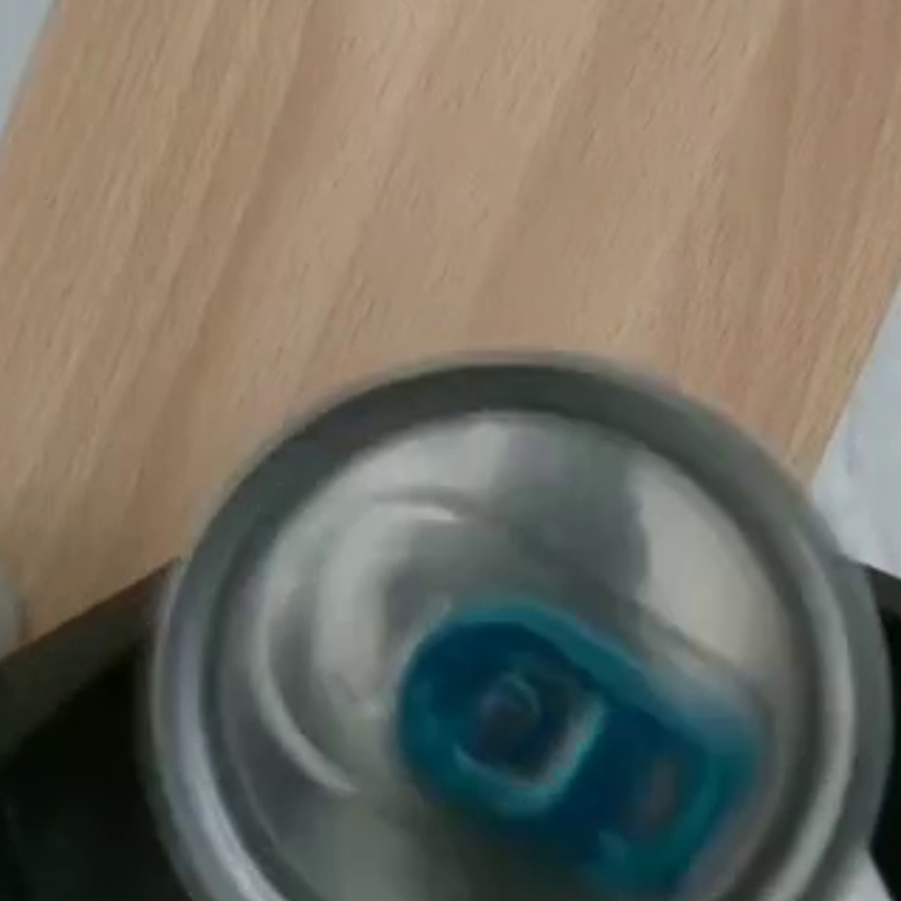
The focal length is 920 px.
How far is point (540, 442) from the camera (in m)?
0.08
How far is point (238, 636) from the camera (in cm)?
7.8
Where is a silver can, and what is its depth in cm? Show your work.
Location: (521, 667)
Endpoints: (153, 659), (882, 659)
Size in the image = 882 - 153 = 729 px
True size ~ 6.0 cm
Distance = focal length * true size / size in the image = 920 * 6.0 / 729 = 7.6 cm
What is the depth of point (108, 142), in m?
0.20
